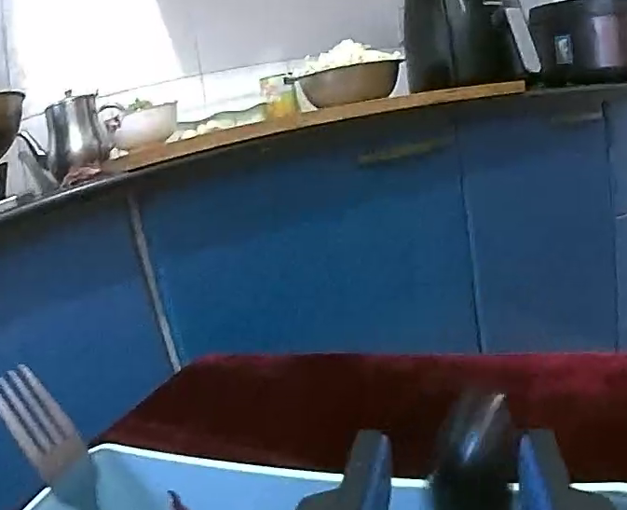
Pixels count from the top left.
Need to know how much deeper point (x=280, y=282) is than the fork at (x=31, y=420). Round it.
Point (x=280, y=282) sits 54 centimeters further back.

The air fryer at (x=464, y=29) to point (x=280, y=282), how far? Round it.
My estimate is 65 centimeters.

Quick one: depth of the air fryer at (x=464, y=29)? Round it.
About 103 centimeters from the camera.

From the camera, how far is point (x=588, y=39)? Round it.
110 centimeters from the camera.

